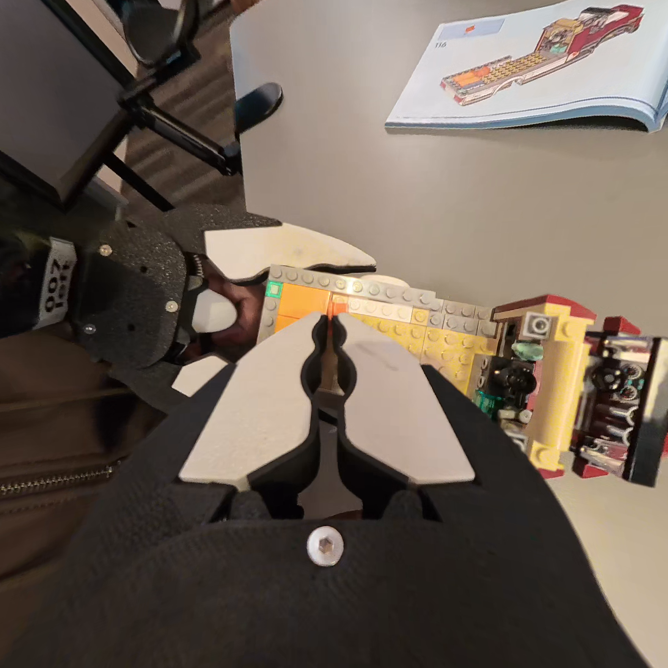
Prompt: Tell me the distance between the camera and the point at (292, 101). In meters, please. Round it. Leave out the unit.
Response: 0.35

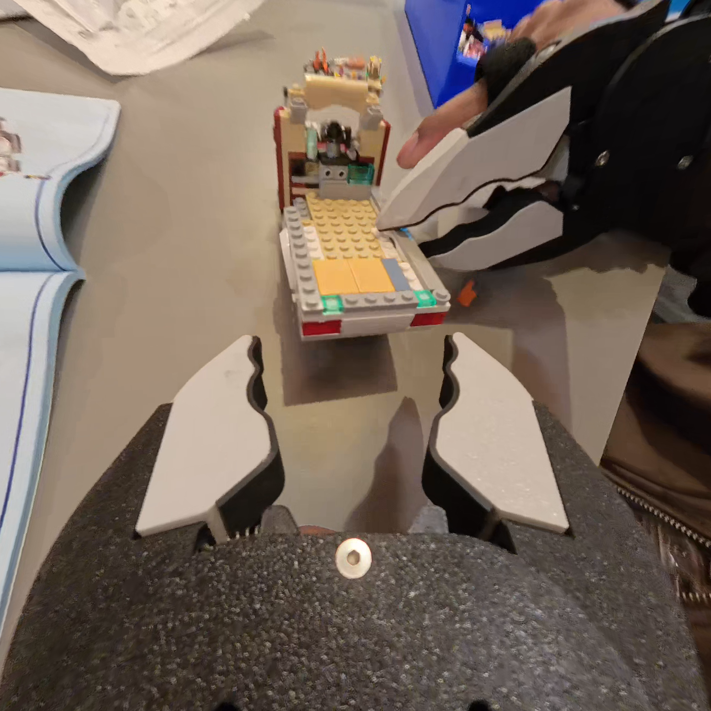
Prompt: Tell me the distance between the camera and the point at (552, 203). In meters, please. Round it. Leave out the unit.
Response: 0.15

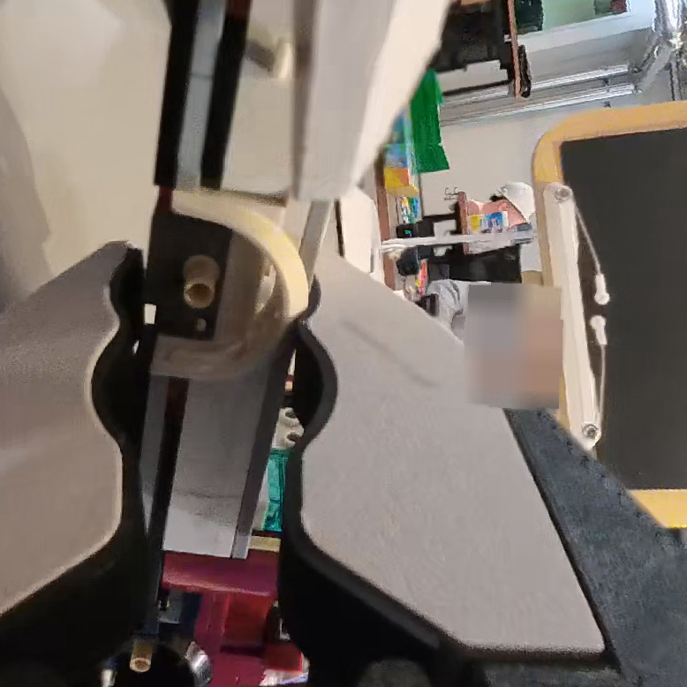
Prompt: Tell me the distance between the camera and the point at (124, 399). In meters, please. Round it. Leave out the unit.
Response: 0.11

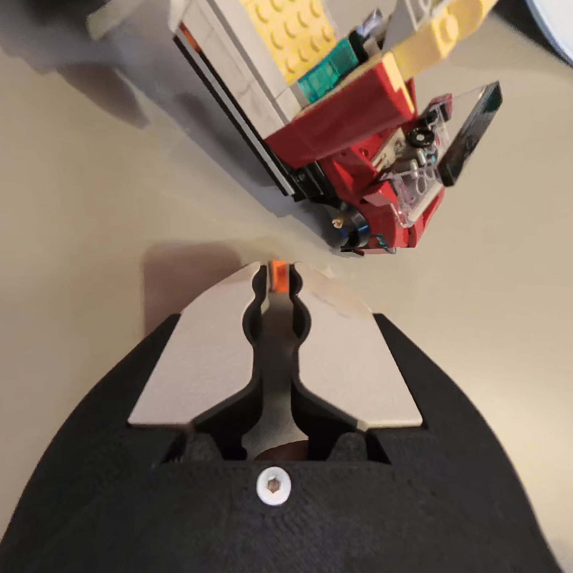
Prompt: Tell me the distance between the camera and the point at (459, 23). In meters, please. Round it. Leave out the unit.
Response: 0.07

